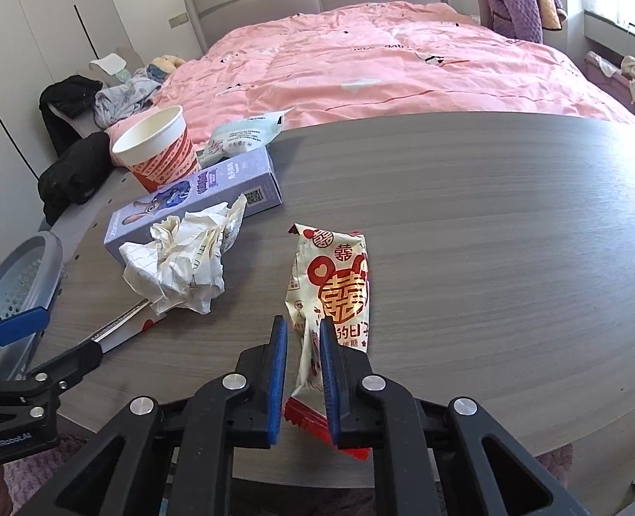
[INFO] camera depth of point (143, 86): 121.7 centimetres
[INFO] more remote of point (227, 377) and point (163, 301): point (163, 301)
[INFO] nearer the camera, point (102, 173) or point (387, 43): point (102, 173)
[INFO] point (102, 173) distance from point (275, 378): 90.3 centimetres
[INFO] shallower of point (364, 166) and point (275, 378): point (275, 378)
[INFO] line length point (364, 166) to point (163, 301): 18.4 centimetres
